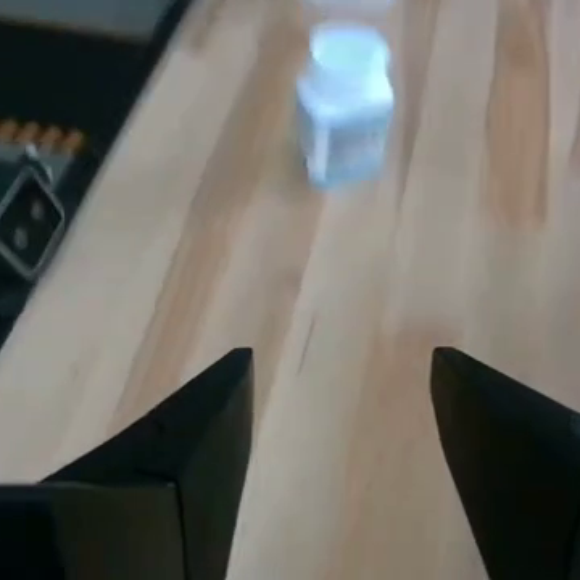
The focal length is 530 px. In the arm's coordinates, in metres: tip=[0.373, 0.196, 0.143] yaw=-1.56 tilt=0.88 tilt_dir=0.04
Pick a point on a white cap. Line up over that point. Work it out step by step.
White cap: at (350, 55)
Going straight down, the gripper lands at: (337, 496)
Offset right in the picture ~ 0.009 m
Offset up in the picture ~ 0.197 m
Picture right, in the arm's axes = (cos(yaw), sin(yaw)) = (cos(-1.56), sin(-1.56)) = (0.011, -1.000)
Picture up, in the arm's axes = (-sin(yaw), cos(yaw)) = (1.000, 0.011)
Move = offset right * picture right + offset up * picture up = 0.009 * (0.011, -1.000) + 0.197 * (1.000, 0.011) = (0.197, -0.007) m
Goal = tip + move = (0.373, 0.196) + (0.197, -0.007) = (0.570, 0.189) m
Distance to move = sqrt(0.197**2 + (-0.007)**2) = 0.197 m
Lined up before moving (within 0.02 m)? 0.197 >= 0.02, so no
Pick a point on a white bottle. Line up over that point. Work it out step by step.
White bottle: at (347, 94)
Going straight down, the gripper lands at: (337, 496)
Offset right in the picture ~ 0.008 m
Offset up in the picture ~ 0.183 m
Picture right, in the arm's axes = (cos(yaw), sin(yaw)) = (cos(-1.56), sin(-1.56)) = (0.011, -1.000)
Picture up, in the arm's axes = (-sin(yaw), cos(yaw)) = (1.000, 0.011)
Move = offset right * picture right + offset up * picture up = 0.008 * (0.011, -1.000) + 0.183 * (1.000, 0.011) = (0.183, -0.006) m
Goal = tip + move = (0.373, 0.196) + (0.183, -0.006) = (0.556, 0.190) m
Distance to move = sqrt(0.183**2 + (-0.006)**2) = 0.183 m
Lined up before moving (within 0.02 m)? 0.183 >= 0.02, so no
